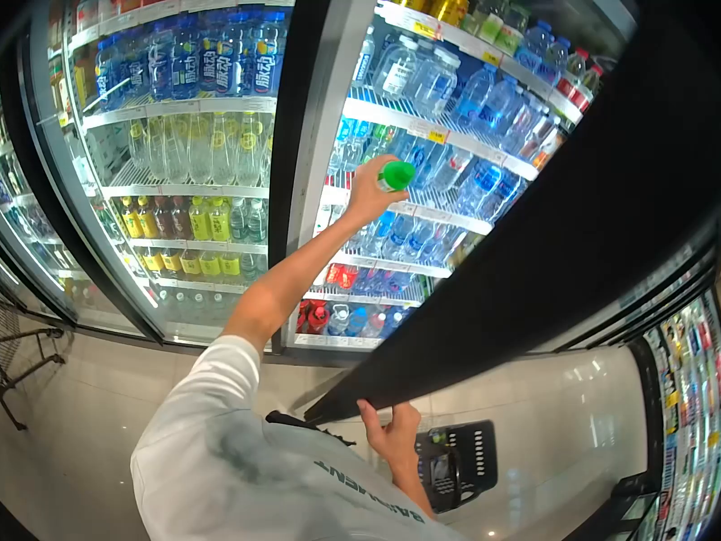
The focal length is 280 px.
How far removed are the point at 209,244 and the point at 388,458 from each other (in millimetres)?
844

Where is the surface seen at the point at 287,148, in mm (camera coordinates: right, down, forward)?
(-109, -188, 383)

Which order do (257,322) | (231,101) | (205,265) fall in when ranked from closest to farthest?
(257,322)
(231,101)
(205,265)

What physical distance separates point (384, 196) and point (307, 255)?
0.17 m

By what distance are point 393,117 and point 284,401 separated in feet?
5.32

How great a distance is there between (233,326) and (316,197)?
30.5 centimetres

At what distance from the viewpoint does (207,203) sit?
776 millimetres

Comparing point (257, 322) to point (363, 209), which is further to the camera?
point (363, 209)

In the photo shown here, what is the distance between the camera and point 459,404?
1.80 meters

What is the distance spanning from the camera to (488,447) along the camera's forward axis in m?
1.19

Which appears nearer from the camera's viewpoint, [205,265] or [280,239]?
[280,239]

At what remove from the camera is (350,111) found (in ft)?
1.71

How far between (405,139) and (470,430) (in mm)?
1556

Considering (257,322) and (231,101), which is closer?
(257,322)

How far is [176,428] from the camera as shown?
0.490 feet

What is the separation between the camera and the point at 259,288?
38.9 cm

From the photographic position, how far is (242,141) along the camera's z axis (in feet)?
1.87

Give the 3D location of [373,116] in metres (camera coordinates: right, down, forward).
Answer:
(0.030, -0.332, 0.530)

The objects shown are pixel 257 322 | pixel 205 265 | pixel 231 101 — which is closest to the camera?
pixel 257 322

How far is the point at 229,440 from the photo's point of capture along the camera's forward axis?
0.17 m

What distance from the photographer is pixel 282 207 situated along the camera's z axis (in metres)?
0.49

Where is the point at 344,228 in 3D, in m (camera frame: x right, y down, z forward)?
(-0.026, -0.070, 0.455)

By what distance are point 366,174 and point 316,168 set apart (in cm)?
9.3
